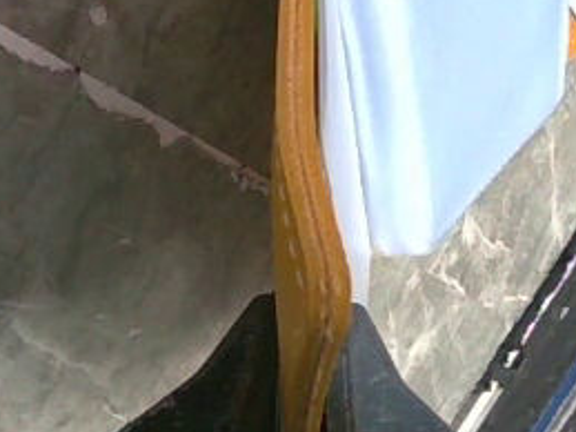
The depth of the surface at (234, 101) is 0.156m.
From the lens, the surface at (392, 223) is about 0.178m away.
Between the surface at (441, 326) and the surface at (345, 419), the nearer to the camera turns out to be the surface at (345, 419).
The 3D distance between the surface at (392, 223) and the surface at (321, 332) comes to 0.070m.
